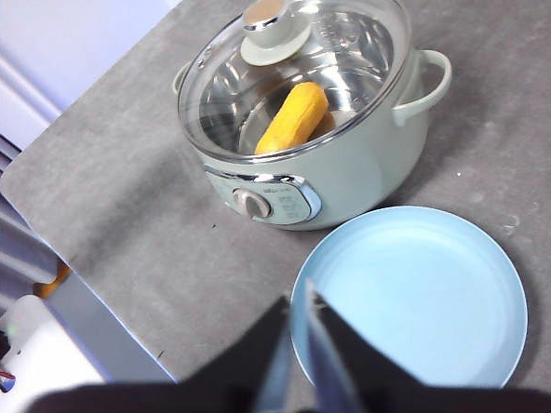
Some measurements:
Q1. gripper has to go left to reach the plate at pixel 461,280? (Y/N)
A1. N.

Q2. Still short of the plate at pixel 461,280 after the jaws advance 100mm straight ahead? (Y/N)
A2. Y.

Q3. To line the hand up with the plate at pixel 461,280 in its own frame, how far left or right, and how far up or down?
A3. 142mm right, 111mm down.

